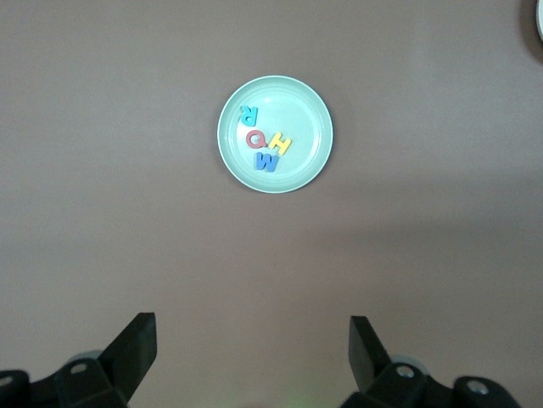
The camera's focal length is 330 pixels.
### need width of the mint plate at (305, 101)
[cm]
20.0

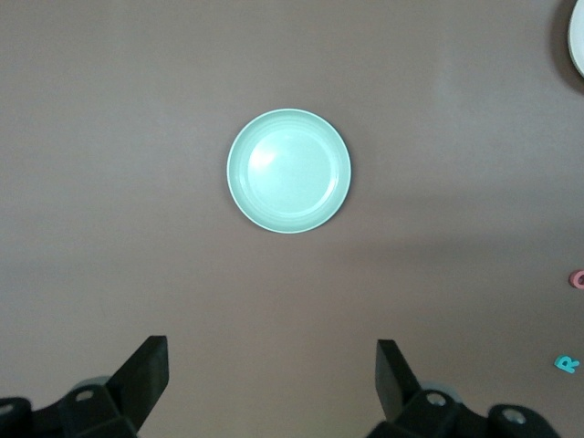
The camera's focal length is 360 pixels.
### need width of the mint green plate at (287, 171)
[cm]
20.1

